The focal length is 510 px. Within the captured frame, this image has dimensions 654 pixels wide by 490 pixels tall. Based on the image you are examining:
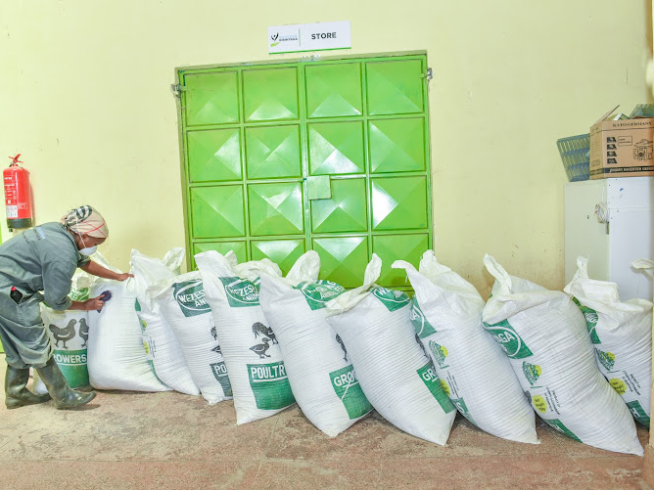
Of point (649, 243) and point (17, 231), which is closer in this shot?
point (649, 243)

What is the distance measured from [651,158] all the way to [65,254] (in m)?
3.02

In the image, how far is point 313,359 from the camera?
95.2 inches

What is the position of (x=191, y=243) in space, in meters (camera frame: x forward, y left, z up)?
(3.55, 0.95, 0.01)

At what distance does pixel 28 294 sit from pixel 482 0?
3.22 metres

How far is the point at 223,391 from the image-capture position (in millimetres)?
2805

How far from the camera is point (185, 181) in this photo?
3.53 m

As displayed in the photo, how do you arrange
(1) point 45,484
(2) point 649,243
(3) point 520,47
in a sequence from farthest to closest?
(3) point 520,47 > (2) point 649,243 > (1) point 45,484

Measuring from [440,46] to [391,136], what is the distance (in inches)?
25.4

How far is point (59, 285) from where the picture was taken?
2.64 m

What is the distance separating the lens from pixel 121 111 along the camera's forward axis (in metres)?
3.49

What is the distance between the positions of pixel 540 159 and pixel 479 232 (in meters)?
0.60

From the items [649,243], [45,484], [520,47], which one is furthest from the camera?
[520,47]

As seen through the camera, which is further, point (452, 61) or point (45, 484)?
point (452, 61)

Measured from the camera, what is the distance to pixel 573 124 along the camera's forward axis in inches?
128

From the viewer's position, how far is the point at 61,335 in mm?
2987

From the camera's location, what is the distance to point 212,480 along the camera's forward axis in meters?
2.01

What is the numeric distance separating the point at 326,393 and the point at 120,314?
1.36 meters

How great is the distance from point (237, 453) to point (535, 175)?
8.03 feet

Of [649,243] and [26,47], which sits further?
[26,47]

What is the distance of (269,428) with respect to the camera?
2449mm

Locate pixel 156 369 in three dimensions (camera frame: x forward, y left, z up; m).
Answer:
(2.93, 0.98, -0.72)

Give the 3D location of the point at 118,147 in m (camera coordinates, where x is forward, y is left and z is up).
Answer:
(3.52, 1.44, 0.68)
